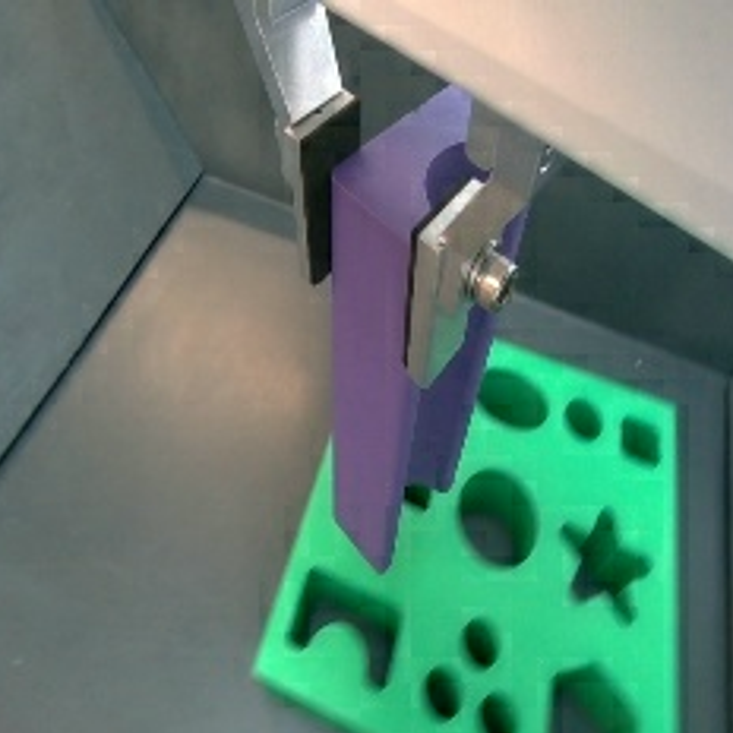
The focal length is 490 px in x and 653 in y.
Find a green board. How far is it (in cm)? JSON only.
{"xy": [516, 646], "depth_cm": 28.5}
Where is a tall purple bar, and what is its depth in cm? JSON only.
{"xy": [393, 434], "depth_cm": 16.7}
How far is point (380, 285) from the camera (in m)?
0.14
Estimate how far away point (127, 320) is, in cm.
45.0
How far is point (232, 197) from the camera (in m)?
0.52
